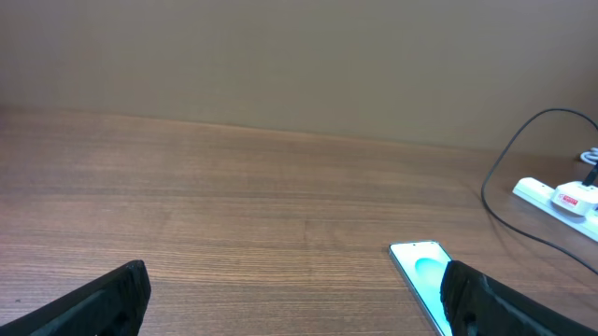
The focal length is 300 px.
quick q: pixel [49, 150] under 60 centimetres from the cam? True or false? true
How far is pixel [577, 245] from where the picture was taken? Roughly 42.8 centimetres.
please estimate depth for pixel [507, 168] I'd say 63.0 centimetres.
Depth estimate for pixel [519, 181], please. Around 53.5 centimetres.
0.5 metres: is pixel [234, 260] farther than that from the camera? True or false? false
